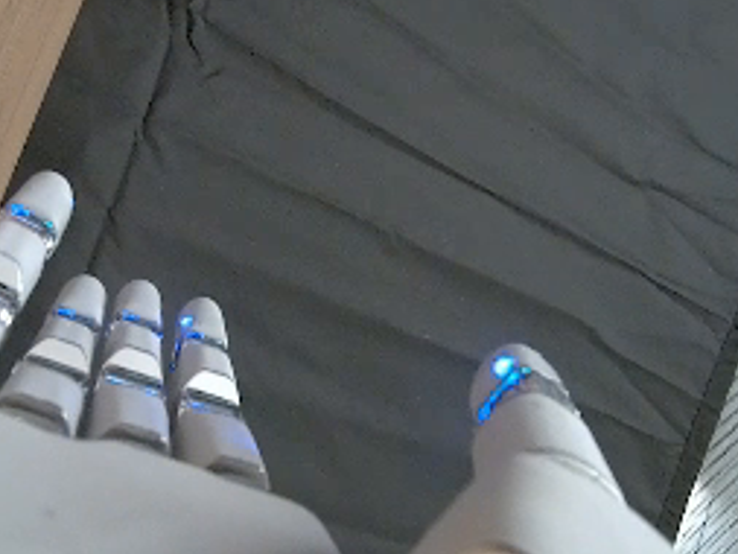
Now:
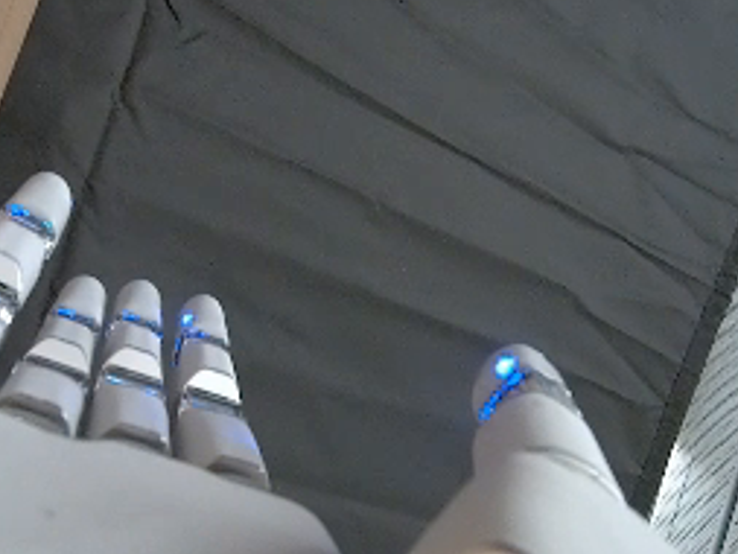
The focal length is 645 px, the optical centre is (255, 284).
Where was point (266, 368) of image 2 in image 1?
[281, 396]
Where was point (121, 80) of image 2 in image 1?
[143, 115]
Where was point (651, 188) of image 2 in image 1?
[668, 221]
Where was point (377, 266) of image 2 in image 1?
[394, 298]
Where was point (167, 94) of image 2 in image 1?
[188, 129]
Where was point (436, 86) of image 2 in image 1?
[451, 120]
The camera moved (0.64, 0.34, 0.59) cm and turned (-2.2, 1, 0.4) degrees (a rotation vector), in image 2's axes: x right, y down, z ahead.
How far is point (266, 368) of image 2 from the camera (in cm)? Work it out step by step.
In image 1: (281, 396)
Lens distortion: small, but non-square pixels can throw off triangulation
Estimated depth ≈ 66.1 cm
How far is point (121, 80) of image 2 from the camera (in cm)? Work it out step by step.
In image 1: (143, 115)
Lens distortion: small, but non-square pixels can throw off triangulation
Estimated depth ≈ 58.6 cm
